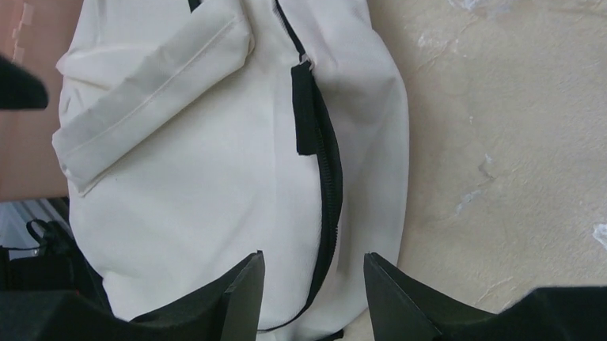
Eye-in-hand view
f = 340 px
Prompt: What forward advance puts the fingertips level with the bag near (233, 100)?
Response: 4.5 in.

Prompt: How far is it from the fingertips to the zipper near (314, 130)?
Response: 2.3 in.

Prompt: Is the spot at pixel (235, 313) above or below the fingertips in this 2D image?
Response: Below.

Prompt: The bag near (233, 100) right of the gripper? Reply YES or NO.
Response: NO.

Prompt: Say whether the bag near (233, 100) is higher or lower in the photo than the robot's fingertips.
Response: Higher.

